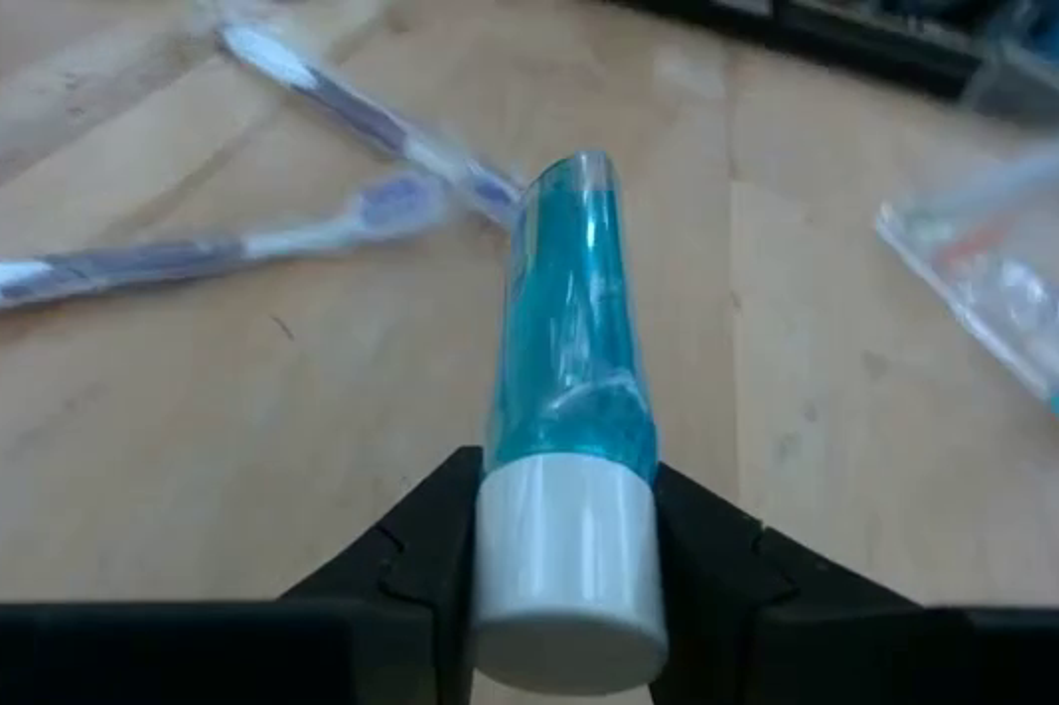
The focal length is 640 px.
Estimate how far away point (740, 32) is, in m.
0.432
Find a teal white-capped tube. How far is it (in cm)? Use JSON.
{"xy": [569, 602], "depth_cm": 6.4}
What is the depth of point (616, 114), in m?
0.319
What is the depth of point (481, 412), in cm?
17.0
